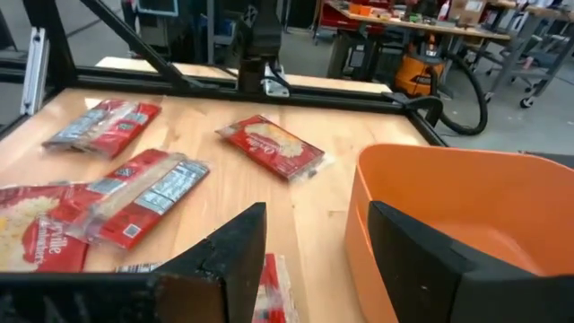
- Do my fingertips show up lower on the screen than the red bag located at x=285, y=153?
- Yes.
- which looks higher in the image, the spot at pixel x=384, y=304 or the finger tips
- The finger tips are higher in the image.
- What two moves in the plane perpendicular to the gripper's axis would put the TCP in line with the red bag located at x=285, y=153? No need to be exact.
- 1 inch to the left; 4 inches down.
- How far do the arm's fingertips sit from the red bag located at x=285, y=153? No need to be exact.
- 14 inches.
